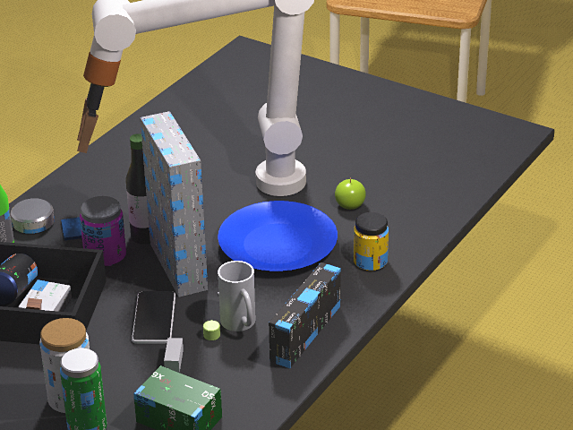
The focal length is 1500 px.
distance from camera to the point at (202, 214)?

276 centimetres.

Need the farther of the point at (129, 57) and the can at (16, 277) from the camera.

The point at (129, 57).

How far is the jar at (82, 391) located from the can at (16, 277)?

38 centimetres.

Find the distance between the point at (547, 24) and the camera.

512 centimetres.

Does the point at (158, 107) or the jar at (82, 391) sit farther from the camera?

The point at (158, 107).

